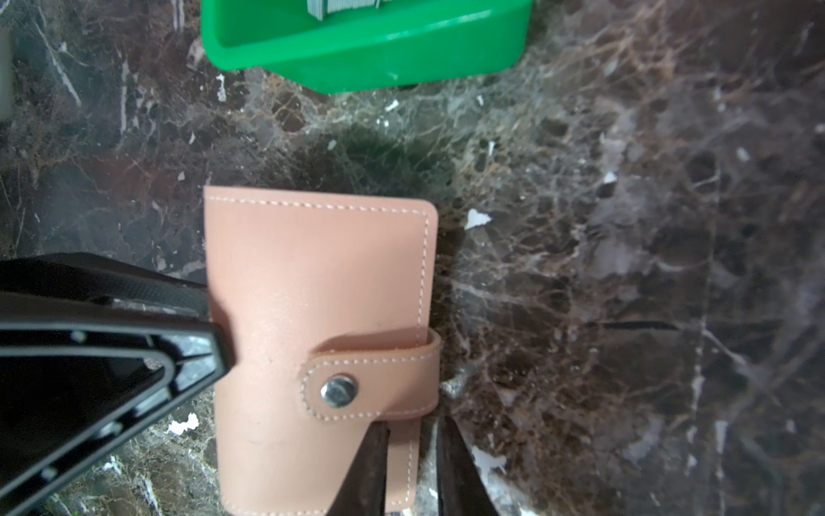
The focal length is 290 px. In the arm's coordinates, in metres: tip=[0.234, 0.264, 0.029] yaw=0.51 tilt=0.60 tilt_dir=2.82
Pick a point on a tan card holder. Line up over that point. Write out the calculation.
Tan card holder: pixel (319, 264)
Where the gripper would land: (406, 433)
Error right in the picture ~ -0.019 m
Error up in the picture ~ 0.052 m
Picture right, in the arm's axes = (cos(yaw), sin(yaw)) = (cos(0.51), sin(0.51)) = (0.873, 0.488)
Picture up, in the arm's axes = (-sin(yaw), cos(yaw)) = (-0.488, 0.873)
Move = error right * picture right + error up * picture up = -0.019 * (0.873, 0.488) + 0.052 * (-0.488, 0.873) = (-0.042, 0.036) m
Target = tip + move = (0.234, 0.264) + (-0.042, 0.036) = (0.192, 0.300) m
Distance to move = sqrt((-0.042)**2 + 0.036**2) = 0.055 m
Lined up before the move (within 0.02 m)? 0.055 >= 0.02, so no
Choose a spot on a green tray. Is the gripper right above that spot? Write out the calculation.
Green tray: pixel (356, 50)
Where the gripper would land: (406, 433)
Error right in the picture ~ -0.002 m
Error up in the picture ~ 0.101 m
Picture right, in the arm's axes = (cos(yaw), sin(yaw)) = (cos(0.51), sin(0.51)) = (0.873, 0.488)
Picture up, in the arm's axes = (-sin(yaw), cos(yaw)) = (-0.488, 0.873)
Move = error right * picture right + error up * picture up = -0.002 * (0.873, 0.488) + 0.101 * (-0.488, 0.873) = (-0.051, 0.087) m
Target = tip + move = (0.234, 0.264) + (-0.051, 0.087) = (0.183, 0.351) m
Distance to move = sqrt((-0.051)**2 + 0.087**2) = 0.101 m
Lined up (within 0.02 m)? 0.101 >= 0.02, so no
